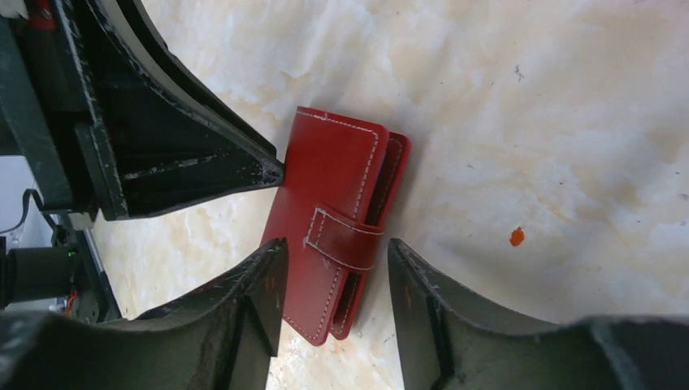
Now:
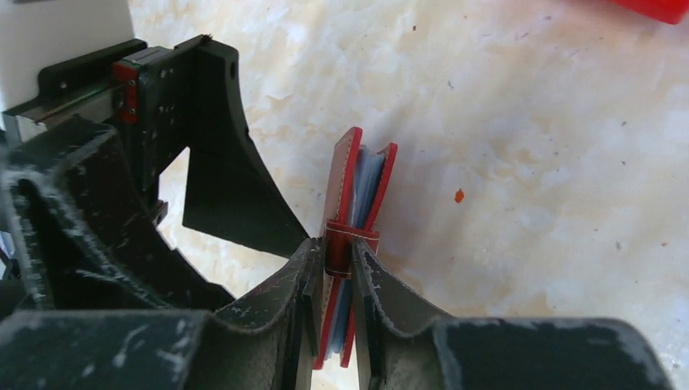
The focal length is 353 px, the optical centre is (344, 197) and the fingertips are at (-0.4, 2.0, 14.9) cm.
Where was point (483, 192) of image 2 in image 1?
[554, 238]
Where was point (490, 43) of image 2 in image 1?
[588, 9]
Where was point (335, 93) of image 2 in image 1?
[359, 73]
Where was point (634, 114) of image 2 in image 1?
out of view
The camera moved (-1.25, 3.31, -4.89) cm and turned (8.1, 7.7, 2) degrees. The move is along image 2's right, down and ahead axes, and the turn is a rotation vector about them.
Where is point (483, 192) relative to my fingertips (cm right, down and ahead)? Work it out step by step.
In image 1: (554, 238)
Lens distortion: small
With the camera's turn undone = (554, 238) rotated by (-8.1, -7.7, -2) degrees = (500, 279)
Parallax in y = 279 − 192 = 87 px
Pixels from centre = 279 − 197 = 82 px
Depth = (focal length × move down − pixels from centre × move ahead) ÷ parallax = (353 × 3.31 − 82 × (-4.89)) ÷ 87 = (1168.43 − (-400.98)) ÷ 87 = 1569.41 ÷ 87 = 18.0 cm
Right of the camera = (x − centre x) × depth ÷ focal length = (483 − 344) × 18.0 ÷ 353 = 7.1 cm
Down from the camera = (y − centre y) × depth ÷ focal length = (192 − 197) × 18.0 ÷ 353 = -0.3 cm
Offset = (right, down, depth) − fingertips = (7.1, -0.3, 18.0) − (-0.4, 2.0, 14.9) = (7.5, -2.3, 3.1) cm
Is that point where the fingertips would close? no
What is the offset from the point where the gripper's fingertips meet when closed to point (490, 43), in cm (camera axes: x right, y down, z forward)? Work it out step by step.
In image 1: (588, 9)
Lens distortion: small
With the camera's turn undone = (588, 9) rotated by (-8.1, -7.7, -2) degrees = (507, 74)
Parallax in y = 74 − 43 = 31 px
Pixels from centre = 74 − 197 = -123 px
Depth = (focal length × move down − pixels from centre × move ahead) ÷ parallax = (353 × 3.31 − (-123) × (-4.89)) ÷ 31 = (1168.43 − 601.47) ÷ 31 = 566.96 ÷ 31 = 18.3 cm
Right of the camera = (x − centre x) × depth ÷ focal length = (490 − 344) × 18.3 ÷ 353 = 7.6 cm
Down from the camera = (y − centre y) × depth ÷ focal length = (43 − 197) × 18.3 ÷ 353 = -8.0 cm
Offset = (right, down, depth) − fingertips = (7.6, -8.0, 18.3) − (-0.4, 2.0, 14.9) = (8.0, -10.0, 3.4) cm
Is that point where the fingertips would close? no
